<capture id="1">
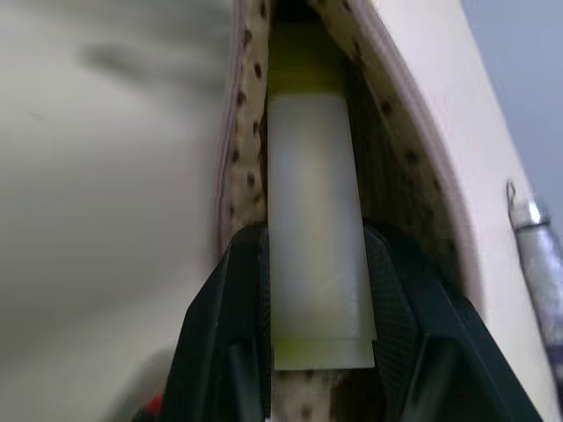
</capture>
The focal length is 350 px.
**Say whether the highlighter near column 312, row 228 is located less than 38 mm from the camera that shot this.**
nope

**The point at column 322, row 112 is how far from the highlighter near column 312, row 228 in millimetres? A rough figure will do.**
It's about 36 mm.

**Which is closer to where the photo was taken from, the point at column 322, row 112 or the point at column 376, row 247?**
The point at column 376, row 247, I think.

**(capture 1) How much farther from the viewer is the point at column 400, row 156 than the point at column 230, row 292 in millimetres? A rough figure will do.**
The point at column 400, row 156 sits 24 mm further back.

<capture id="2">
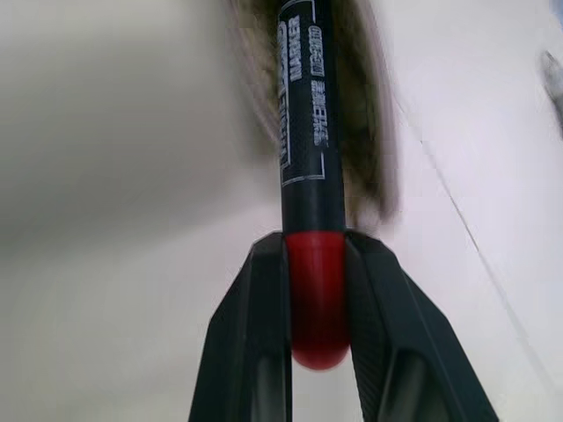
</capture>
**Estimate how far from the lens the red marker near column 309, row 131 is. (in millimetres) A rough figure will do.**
I'd say 96 mm.

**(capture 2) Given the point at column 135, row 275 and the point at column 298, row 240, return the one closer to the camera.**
the point at column 298, row 240

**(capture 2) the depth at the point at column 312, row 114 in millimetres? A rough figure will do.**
It's 97 mm away.

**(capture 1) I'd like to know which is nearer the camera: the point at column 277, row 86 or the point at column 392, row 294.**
Going with the point at column 392, row 294.

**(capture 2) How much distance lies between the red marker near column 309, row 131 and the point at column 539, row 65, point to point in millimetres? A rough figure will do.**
424 mm or so.

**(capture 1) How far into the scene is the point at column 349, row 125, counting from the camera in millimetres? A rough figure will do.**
Roughly 109 mm from the viewpoint.

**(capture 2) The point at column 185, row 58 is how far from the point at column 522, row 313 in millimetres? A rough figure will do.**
I get 292 mm.

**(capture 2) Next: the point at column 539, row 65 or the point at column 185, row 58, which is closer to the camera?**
The closer one is the point at column 185, row 58.

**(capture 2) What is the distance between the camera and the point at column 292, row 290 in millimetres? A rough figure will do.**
About 84 mm from the camera.

